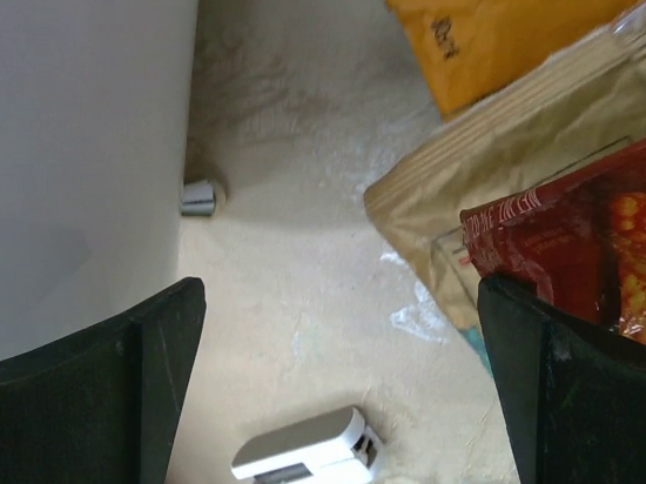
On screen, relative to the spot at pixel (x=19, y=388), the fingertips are higher.
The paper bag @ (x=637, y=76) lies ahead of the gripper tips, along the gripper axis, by 26 millimeters.
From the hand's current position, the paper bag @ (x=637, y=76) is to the right.
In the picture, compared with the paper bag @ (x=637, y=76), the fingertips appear lower.
